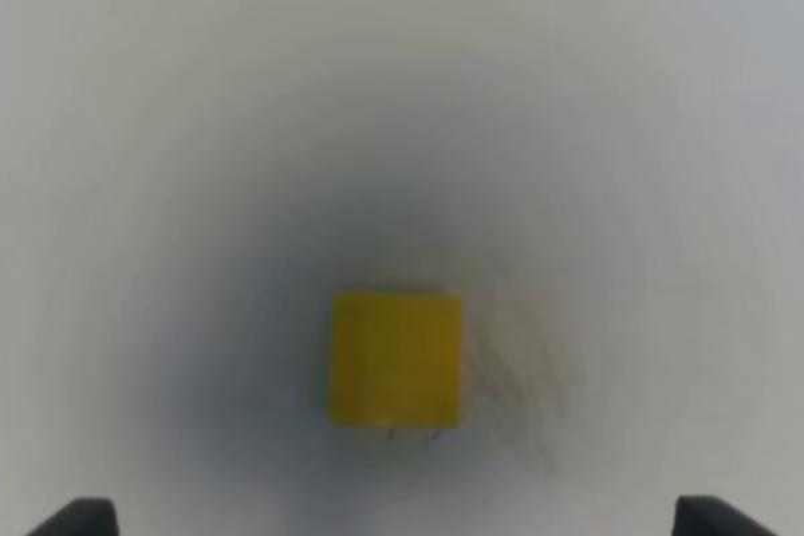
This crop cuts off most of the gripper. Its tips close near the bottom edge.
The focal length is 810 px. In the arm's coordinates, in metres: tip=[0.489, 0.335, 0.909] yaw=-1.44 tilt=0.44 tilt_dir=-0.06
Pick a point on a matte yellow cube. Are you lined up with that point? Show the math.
Matte yellow cube: pixel (397, 342)
Where the gripper would land: (351, 424)
Error right in the picture ≈ 0.013 m
Error up in the picture ≈ 0.029 m
Picture right, in the arm's axes = (cos(yaw), sin(yaw)) = (cos(-1.44), sin(-1.44)) = (0.130, -0.991)
Picture up, in the arm's axes = (-sin(yaw), cos(yaw)) = (0.991, 0.130)
Move = error right × picture right + error up × picture up = 0.013 × (0.130, -0.991) + 0.029 × (0.991, 0.130) = (0.030, -0.009) m
Goal = tip + move = (0.489, 0.335) + (0.030, -0.009) = (0.519, 0.326) m
Length of the move = √(0.030² + (-0.009)²) = 0.031 m
Lined up (within 0.02 m)? 0.031 ≥ 0.02, so no
